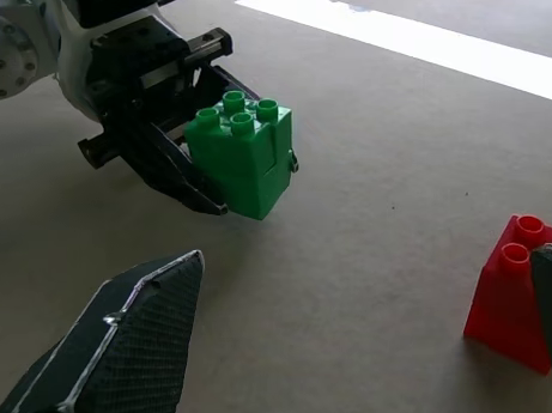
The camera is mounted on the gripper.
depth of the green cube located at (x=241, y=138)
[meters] 0.184 m
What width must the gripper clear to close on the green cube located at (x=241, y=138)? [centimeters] 4.3 cm
